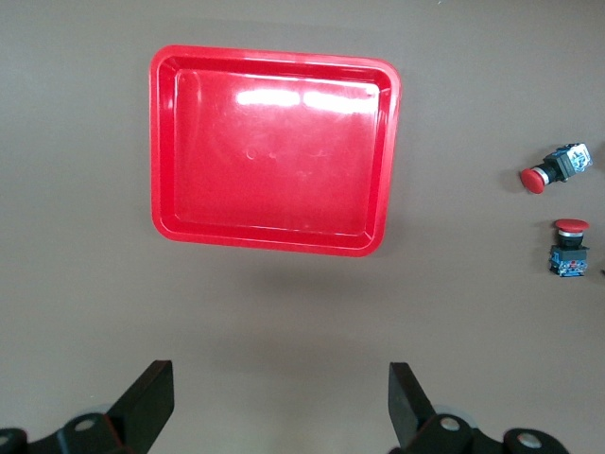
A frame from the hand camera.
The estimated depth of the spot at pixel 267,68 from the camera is 19.1 in.
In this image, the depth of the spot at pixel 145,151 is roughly 20.9 in.
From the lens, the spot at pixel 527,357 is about 22.5 in away.
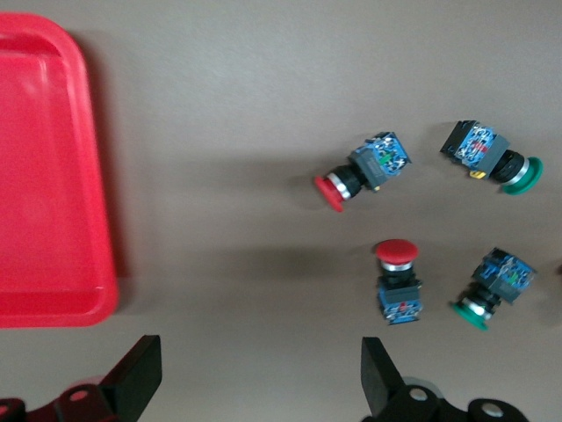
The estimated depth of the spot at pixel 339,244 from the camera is 13.4 in.
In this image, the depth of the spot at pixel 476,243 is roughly 13.6 in.
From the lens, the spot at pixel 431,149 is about 12.5 in away.
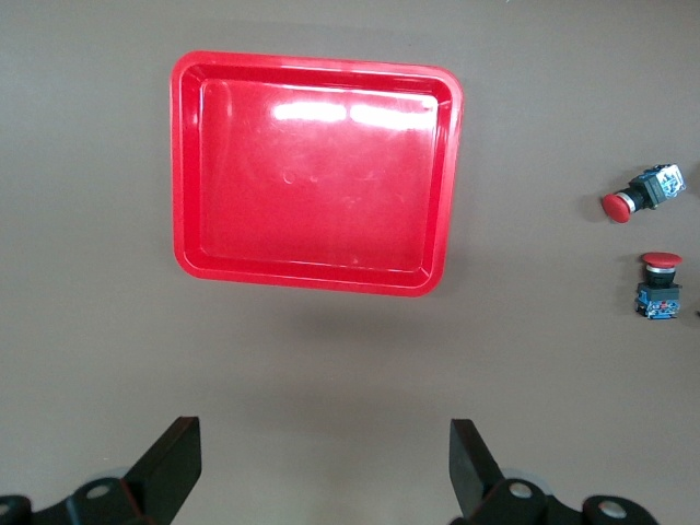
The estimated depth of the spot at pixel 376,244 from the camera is 21.0 in.
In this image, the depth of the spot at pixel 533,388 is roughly 22.4 in.
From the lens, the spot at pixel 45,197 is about 21.3 in away.
